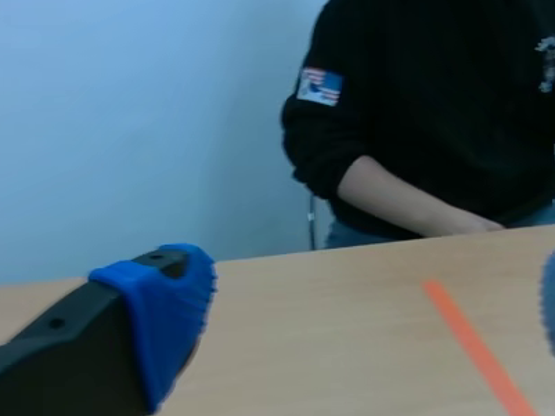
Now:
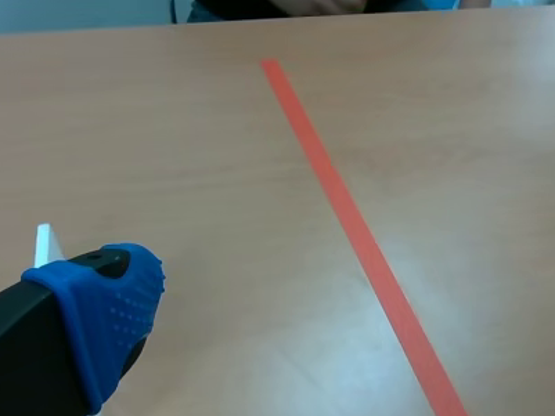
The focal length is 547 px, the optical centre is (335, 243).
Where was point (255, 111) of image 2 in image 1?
[424, 335]
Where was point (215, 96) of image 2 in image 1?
[380, 319]
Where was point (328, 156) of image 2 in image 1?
[518, 389]
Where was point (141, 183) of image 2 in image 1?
out of view
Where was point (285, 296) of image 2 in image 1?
out of view
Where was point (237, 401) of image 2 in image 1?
out of view
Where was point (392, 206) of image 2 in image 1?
out of view
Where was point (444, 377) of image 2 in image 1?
out of view
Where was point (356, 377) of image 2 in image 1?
out of view
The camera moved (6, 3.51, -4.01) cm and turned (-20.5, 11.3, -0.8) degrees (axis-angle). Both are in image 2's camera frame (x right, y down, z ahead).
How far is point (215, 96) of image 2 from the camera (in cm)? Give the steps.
Same point in image 1: (380, 319)
Lens distortion: small
With the camera's turn undone = (380, 319) rotated by (20.5, -11.3, 0.8) degrees = (271, 120)
Disparity in x = 271 - 215 = 56 px
Pixels from centre = 271 - 335 = -64 px
Depth = (focal length * move right - pixels from centre * move ahead) / disparity = (547 * 6 - (-64) * (-4.01)) / 56 = (3282 - 256.64) / 56 = 3025.36 / 56 = 54.0 cm
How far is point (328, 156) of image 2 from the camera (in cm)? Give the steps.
Same point in image 1: (518, 389)
Lens distortion: small
With the camera's turn undone = (518, 389) rotated by (20.5, -11.3, 0.8) degrees = (399, 189)
Disparity in x = 399 - 328 = 71 px
Pixels from centre = 399 - 335 = 64 px
Depth = (focal length * move right - pixels from centre * move ahead) / disparity = (547 * 6 - 64 * (-4.01)) / 71 = (3282 - (-256.64)) / 71 = 3538.64 / 71 = 49.8 cm
